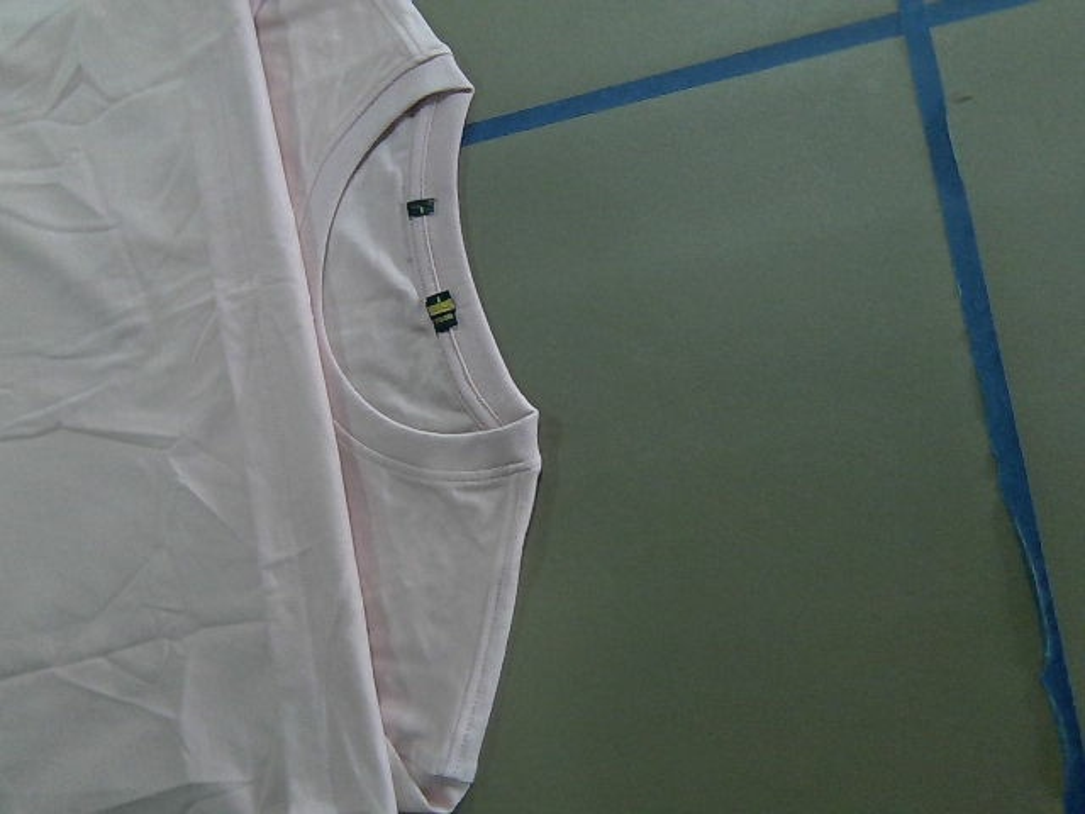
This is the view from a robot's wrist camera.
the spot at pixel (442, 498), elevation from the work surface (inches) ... 0.0
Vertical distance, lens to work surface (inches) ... 12.7
